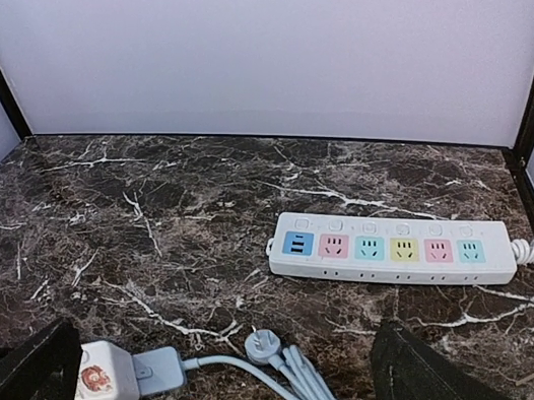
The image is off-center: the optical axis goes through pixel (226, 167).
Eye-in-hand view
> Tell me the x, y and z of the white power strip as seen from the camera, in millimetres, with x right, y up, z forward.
(215, -96, 346)
